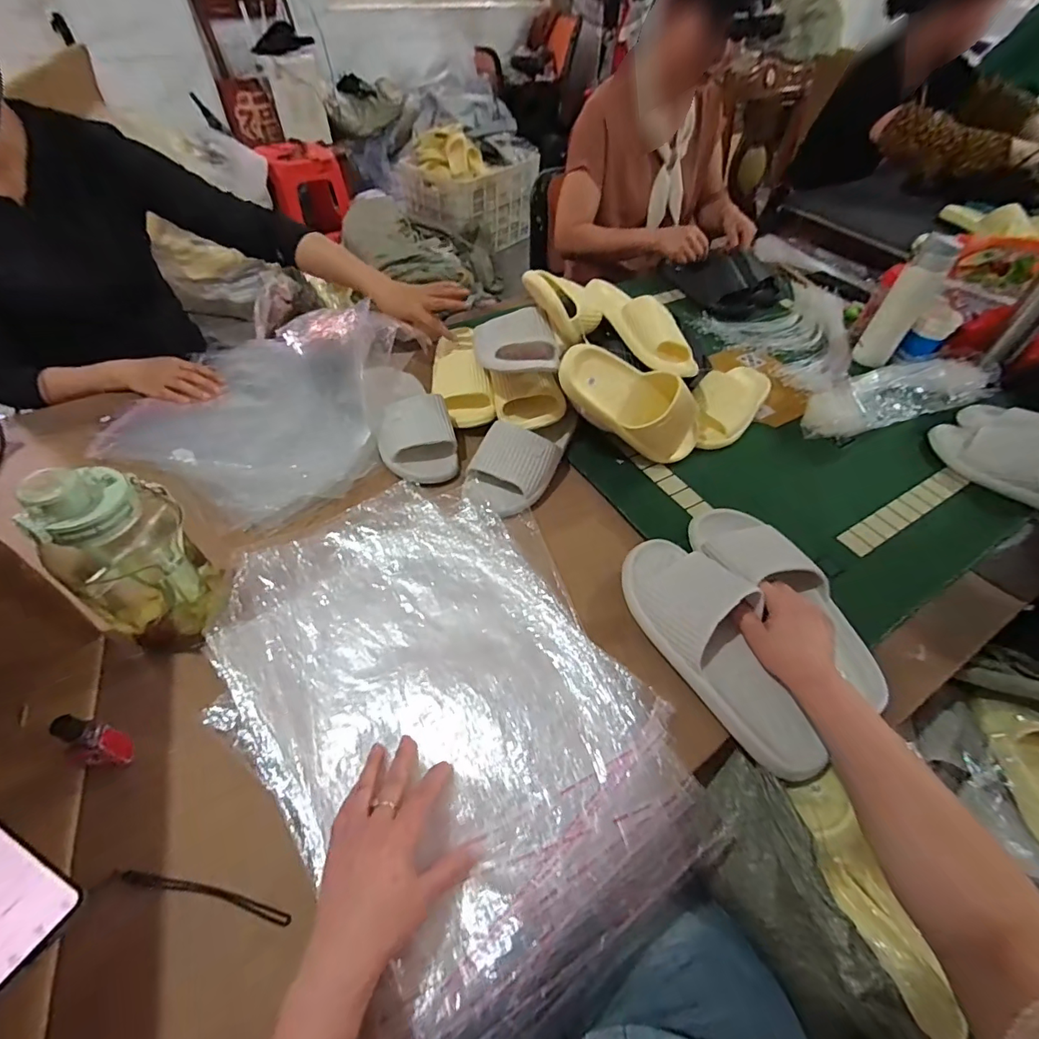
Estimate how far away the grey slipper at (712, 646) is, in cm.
52.5
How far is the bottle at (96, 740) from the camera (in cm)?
42.3
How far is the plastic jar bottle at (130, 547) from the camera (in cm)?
46.4
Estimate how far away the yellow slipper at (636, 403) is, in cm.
70.0
